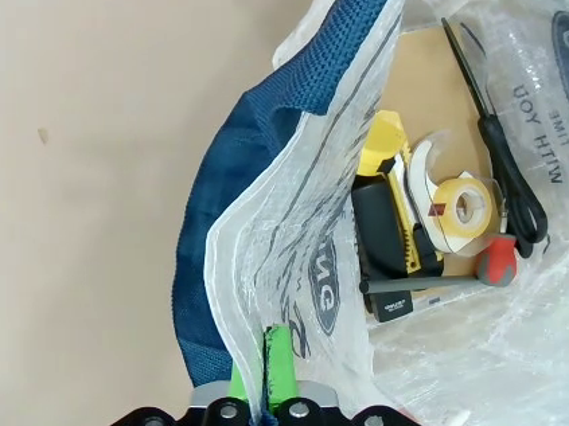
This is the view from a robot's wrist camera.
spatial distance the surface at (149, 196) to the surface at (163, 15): 0.141 m
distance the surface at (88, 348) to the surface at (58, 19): 0.264 m
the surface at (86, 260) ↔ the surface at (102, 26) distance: 0.182 m
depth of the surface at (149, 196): 0.361 m
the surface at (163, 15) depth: 0.346 m
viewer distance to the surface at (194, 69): 0.356 m
